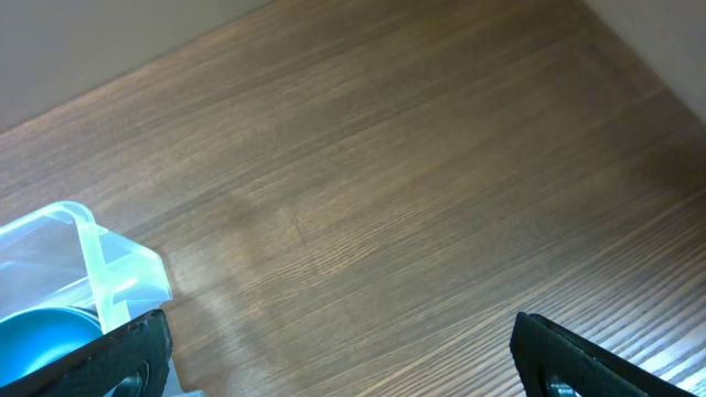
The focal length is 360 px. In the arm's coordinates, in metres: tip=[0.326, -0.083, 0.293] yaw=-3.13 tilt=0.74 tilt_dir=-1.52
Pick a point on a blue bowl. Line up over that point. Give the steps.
Blue bowl: pixel (45, 332)
Spot straight below the gripper: (360, 315)
Offset right in the picture ≈ -0.310 m
Offset up in the picture ≈ -0.019 m
Picture right, in the arm's axes = (cos(yaw), sin(yaw)) = (cos(-3.13), sin(-3.13)) = (-1.000, -0.012)
Picture up, in the arm's axes = (-sin(yaw), cos(yaw)) = (0.012, -1.000)
Move = offset right · picture right + offset up · picture up = -0.310 · (-1.000, -0.012) + (-0.019) · (0.012, -1.000) = (0.310, 0.023) m
Goal = tip + move = (0.326, -0.083) + (0.310, 0.023) = (0.636, -0.060) m
Distance to move = √(0.310² + 0.023²) = 0.311 m
Lined up to begin with (within 0.02 m)? 0.311 ≥ 0.02, so no
